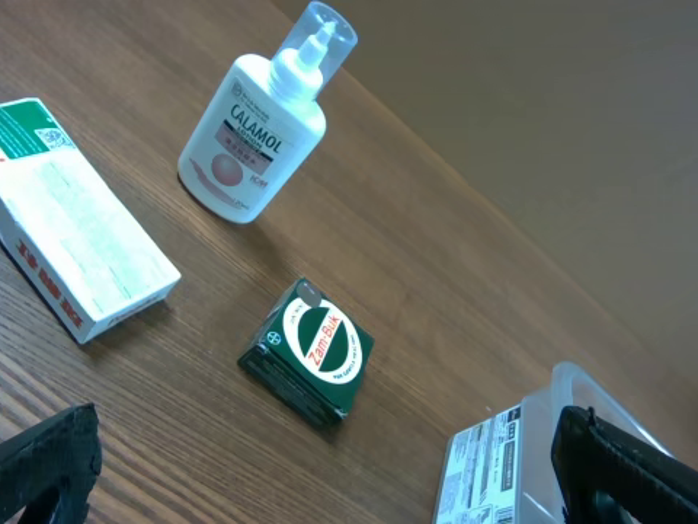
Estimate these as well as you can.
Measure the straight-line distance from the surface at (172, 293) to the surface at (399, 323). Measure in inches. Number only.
7.0
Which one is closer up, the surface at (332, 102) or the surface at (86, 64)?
surface at (86, 64)
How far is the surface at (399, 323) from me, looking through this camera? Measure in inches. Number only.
14.4
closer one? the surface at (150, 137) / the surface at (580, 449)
surface at (580, 449)
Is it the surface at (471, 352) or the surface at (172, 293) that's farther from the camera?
surface at (471, 352)
